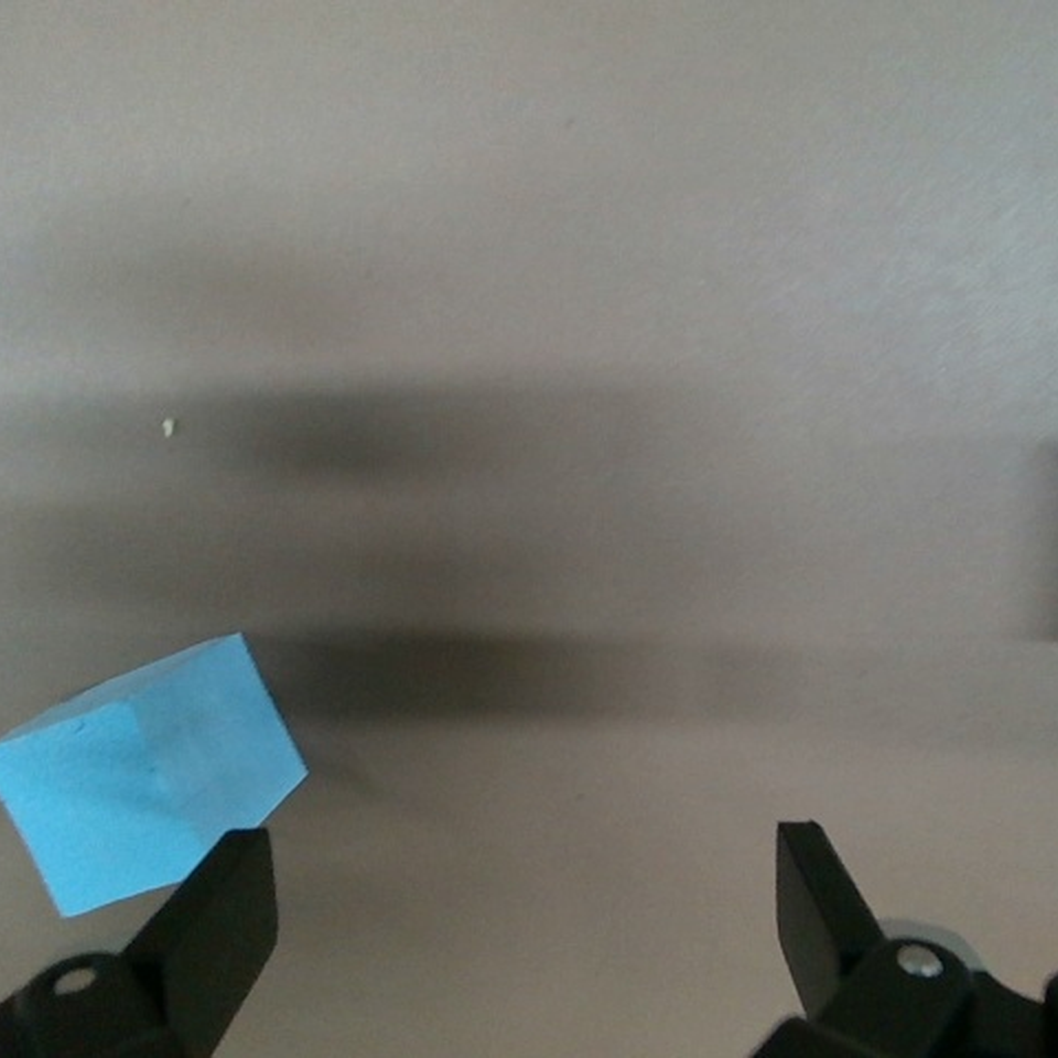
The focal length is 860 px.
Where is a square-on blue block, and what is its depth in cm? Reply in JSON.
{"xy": [124, 781], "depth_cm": 22.4}
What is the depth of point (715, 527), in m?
0.268
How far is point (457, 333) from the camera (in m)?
0.266
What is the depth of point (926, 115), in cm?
23.5
